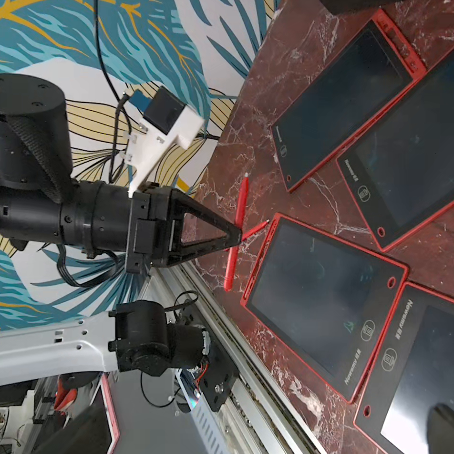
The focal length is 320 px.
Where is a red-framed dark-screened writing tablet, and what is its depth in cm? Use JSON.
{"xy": [321, 292], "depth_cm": 39.1}
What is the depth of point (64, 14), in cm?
53.4
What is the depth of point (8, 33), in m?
0.51
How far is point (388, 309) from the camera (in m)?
0.32
